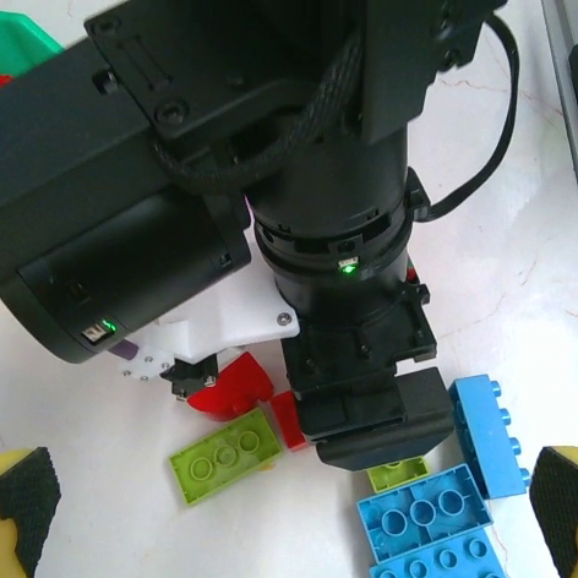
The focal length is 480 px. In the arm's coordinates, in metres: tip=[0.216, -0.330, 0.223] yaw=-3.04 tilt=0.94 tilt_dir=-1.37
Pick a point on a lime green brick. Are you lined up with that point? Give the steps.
Lime green brick: at (221, 456)
Spot straight below the gripper: (342, 519)
Error right in the image ~ -0.071 m
Error up in the image ~ 0.035 m
Image right, in the arm's axes = (cos(yaw), sin(yaw)) = (cos(-3.04), sin(-3.04)) = (-0.995, -0.101)
Image up, in the arm's axes = (-sin(yaw), cos(yaw)) = (0.101, -0.995)
Move = error right * image right + error up * image up = -0.071 * (-0.995, -0.101) + 0.035 * (0.101, -0.995) = (0.074, -0.028) m
Goal = tip + move = (0.216, -0.330) + (0.074, -0.028) = (0.290, -0.358) m
Distance to move = sqrt(0.074**2 + (-0.028)**2) = 0.079 m
Lined up (within 0.02 m)? 0.079 >= 0.02, so no
